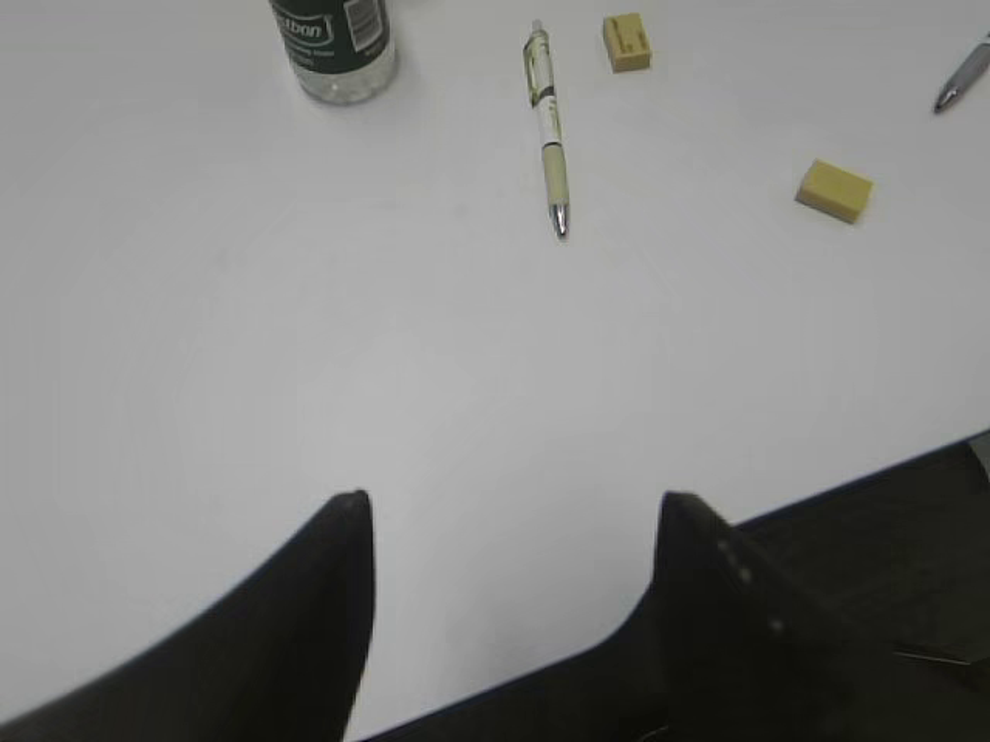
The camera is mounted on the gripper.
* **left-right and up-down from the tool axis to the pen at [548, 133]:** right: 2 cm, then up: 3 cm
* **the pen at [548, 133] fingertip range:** 32 cm
